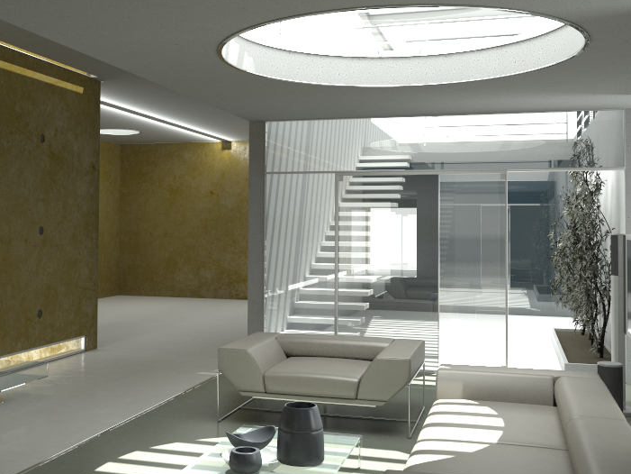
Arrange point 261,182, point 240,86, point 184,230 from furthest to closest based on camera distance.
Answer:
point 184,230 > point 261,182 > point 240,86

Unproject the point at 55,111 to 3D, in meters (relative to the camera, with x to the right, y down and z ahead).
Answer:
(-2.90, -1.40, 8.69)

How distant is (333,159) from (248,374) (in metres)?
3.33

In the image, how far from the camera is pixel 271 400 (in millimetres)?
6992

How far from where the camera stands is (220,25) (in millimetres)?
4681

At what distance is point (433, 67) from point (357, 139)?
2.14 meters

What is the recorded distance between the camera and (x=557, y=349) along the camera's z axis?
958 centimetres

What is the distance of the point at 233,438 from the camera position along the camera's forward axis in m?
4.59

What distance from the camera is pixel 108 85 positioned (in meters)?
9.96

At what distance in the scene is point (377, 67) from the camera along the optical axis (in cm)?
670

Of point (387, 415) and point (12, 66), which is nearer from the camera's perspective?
point (387, 415)

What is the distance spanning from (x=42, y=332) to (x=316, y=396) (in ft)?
12.8

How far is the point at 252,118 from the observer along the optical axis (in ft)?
28.7

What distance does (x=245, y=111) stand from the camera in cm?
819

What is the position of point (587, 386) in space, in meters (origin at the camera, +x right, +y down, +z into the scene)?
(1.59, 0.87, 4.85)

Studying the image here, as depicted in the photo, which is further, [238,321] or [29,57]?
[238,321]

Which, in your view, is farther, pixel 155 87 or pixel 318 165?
pixel 155 87

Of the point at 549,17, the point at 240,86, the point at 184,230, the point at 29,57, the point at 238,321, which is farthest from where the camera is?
the point at 184,230

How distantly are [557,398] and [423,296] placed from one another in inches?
147

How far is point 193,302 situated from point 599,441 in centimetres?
1276

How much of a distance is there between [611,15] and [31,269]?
20.3ft

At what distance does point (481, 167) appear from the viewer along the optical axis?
838 cm

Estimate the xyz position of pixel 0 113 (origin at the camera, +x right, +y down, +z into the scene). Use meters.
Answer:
(-3.14, -1.23, 7.72)
